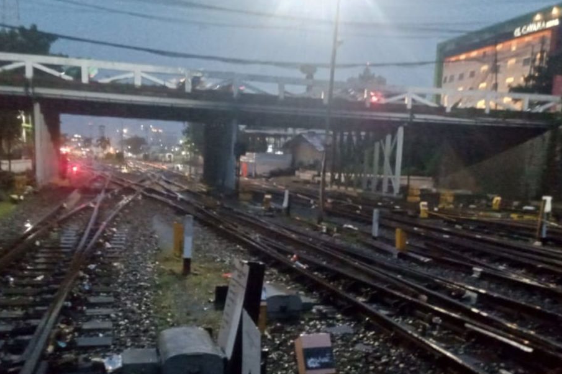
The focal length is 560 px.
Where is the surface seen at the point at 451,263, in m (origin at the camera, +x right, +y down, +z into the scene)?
(3.64, 1.65, 11.86)

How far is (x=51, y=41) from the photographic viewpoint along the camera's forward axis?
51844 millimetres

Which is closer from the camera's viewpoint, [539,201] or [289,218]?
[289,218]

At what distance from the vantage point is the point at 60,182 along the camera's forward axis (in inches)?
1225

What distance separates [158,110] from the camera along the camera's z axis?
29.5 meters

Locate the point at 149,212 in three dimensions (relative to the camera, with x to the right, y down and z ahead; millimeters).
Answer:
(-4913, 954, 20734)

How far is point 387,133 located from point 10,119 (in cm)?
2500

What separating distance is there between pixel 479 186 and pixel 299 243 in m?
23.3

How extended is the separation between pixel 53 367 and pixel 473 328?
4.70 metres

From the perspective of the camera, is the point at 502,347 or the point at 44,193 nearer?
the point at 502,347

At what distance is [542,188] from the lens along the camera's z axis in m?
29.7

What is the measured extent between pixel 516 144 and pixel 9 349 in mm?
30984

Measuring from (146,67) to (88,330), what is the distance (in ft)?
65.6

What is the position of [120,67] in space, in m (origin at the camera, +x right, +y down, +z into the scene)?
(-7.12, -5.29, 24.88)

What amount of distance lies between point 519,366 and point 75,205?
61.2ft

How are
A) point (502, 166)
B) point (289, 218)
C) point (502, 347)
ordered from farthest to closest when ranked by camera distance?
point (502, 166) → point (289, 218) → point (502, 347)

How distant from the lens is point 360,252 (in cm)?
1252

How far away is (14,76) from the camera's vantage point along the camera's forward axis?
23593 mm

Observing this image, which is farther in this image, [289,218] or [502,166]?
[502,166]

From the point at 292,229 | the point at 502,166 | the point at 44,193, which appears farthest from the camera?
the point at 502,166

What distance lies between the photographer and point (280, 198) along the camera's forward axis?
2993 cm

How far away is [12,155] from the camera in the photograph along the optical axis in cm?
4614

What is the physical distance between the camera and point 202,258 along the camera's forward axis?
38.0ft
